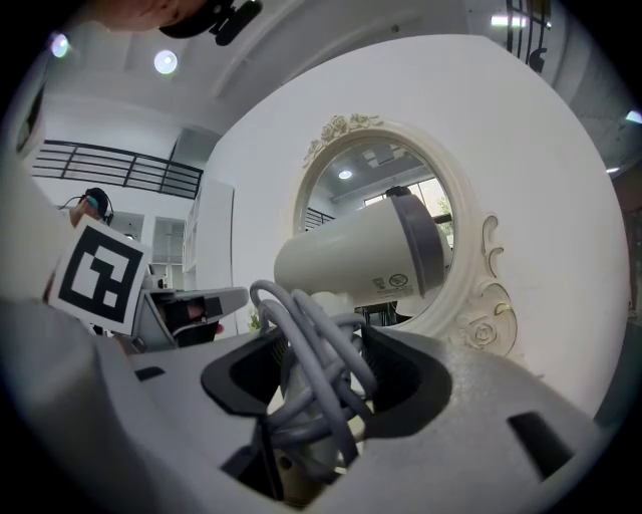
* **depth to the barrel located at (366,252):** 9.8 centimeters
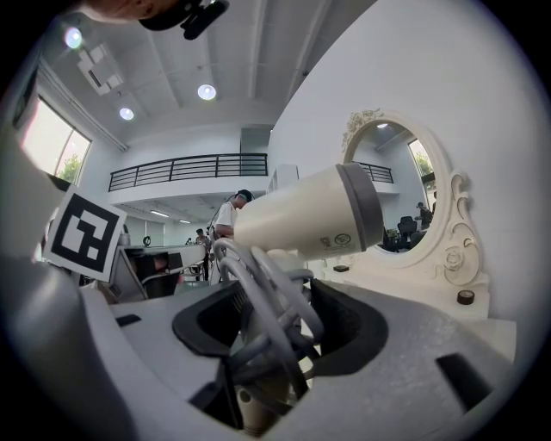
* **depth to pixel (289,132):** 163.2 centimeters
